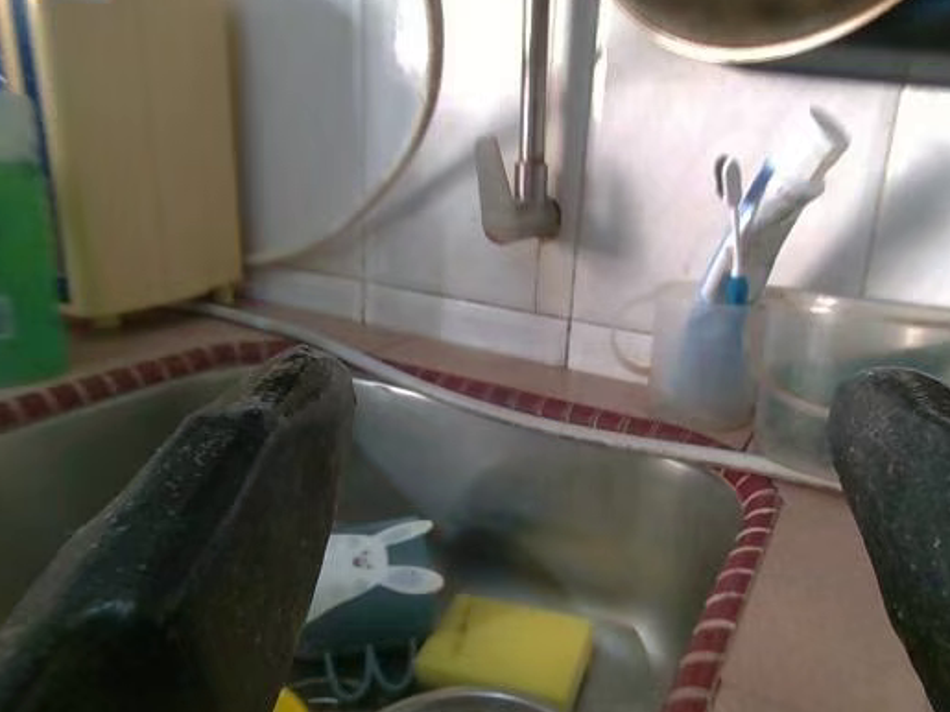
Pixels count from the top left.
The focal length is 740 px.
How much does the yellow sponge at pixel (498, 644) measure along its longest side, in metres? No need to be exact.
Around 0.10 metres long.
